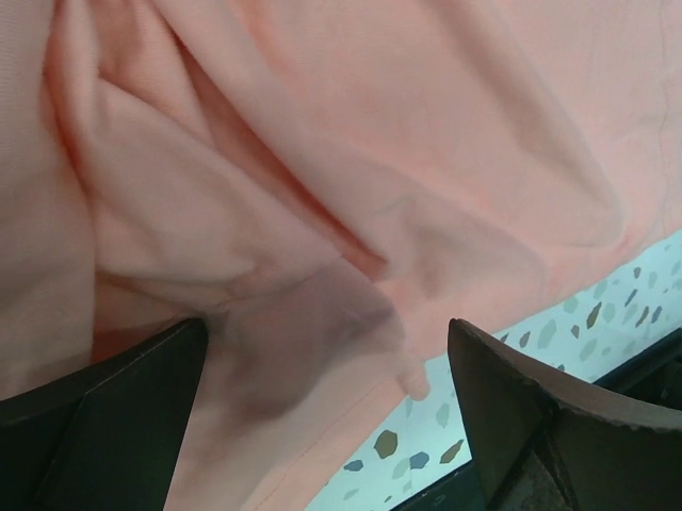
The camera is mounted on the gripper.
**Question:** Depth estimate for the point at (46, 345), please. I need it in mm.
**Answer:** About 106 mm from the camera.

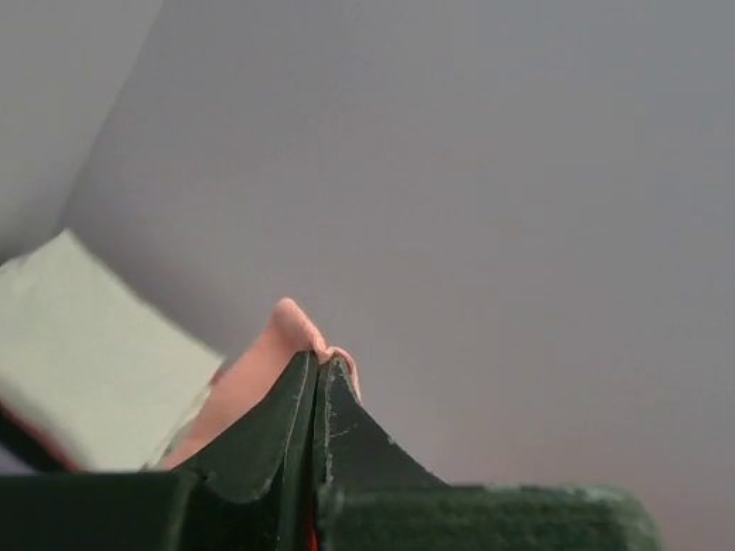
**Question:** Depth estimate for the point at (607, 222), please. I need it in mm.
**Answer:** About 634 mm from the camera.

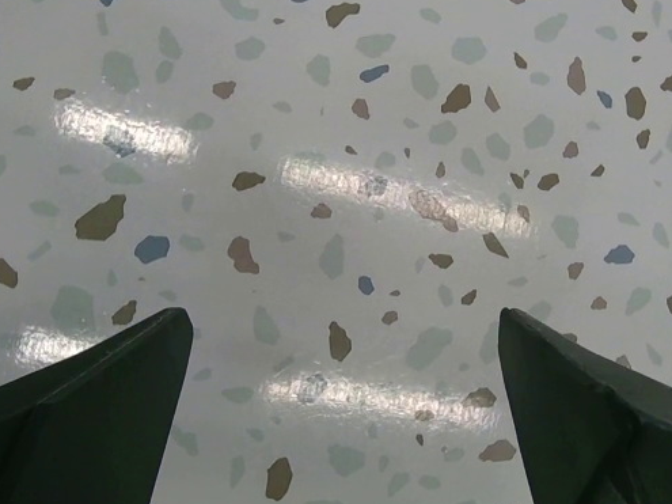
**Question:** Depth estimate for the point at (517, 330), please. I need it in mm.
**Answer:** About 129 mm from the camera.

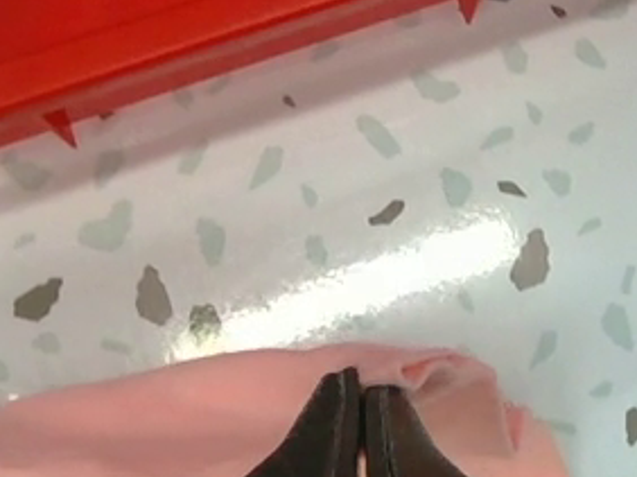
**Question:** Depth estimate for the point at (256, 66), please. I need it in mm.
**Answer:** About 326 mm from the camera.

